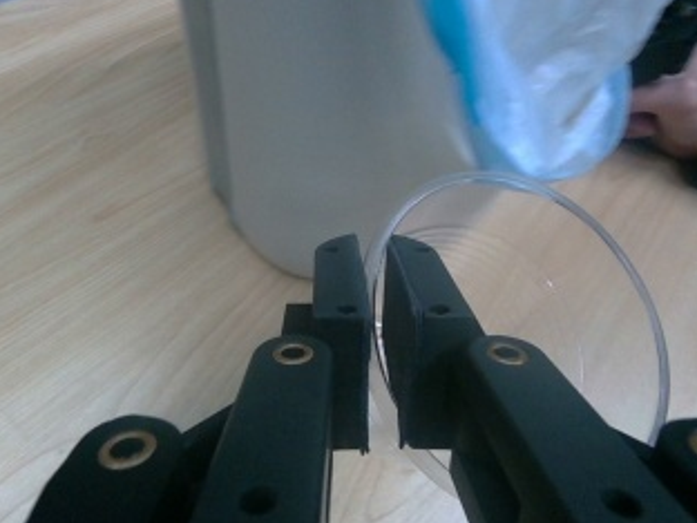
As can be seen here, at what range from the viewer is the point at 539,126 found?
0.432ft

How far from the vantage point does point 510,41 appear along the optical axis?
0.12 metres

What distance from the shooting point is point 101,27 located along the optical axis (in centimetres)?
38.8

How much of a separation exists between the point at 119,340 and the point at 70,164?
134 millimetres

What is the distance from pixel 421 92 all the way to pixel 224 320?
0.509 feet

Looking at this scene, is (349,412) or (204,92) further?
(204,92)

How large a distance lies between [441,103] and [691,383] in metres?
0.23

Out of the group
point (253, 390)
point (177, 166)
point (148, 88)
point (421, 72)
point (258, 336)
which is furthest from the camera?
point (148, 88)

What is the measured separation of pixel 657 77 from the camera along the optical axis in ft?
1.07

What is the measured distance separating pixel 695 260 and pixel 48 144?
439 mm

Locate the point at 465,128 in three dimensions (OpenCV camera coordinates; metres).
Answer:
(0.030, -0.034, 0.127)

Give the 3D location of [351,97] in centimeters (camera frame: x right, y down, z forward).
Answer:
(0.1, -6.0, 17.8)

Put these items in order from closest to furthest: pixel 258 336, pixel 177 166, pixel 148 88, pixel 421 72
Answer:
pixel 421 72, pixel 258 336, pixel 177 166, pixel 148 88

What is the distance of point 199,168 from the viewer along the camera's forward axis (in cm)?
31.6

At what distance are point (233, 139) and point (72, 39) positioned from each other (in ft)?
0.84

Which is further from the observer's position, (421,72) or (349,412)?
(421,72)

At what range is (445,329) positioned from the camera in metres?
0.08

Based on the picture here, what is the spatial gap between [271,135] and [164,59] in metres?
0.23

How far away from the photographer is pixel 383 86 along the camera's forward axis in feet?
0.57

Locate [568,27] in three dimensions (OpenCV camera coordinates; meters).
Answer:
(0.061, -0.065, 0.137)

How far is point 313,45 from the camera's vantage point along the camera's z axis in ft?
0.54

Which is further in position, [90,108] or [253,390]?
[90,108]

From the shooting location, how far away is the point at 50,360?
0.759 ft
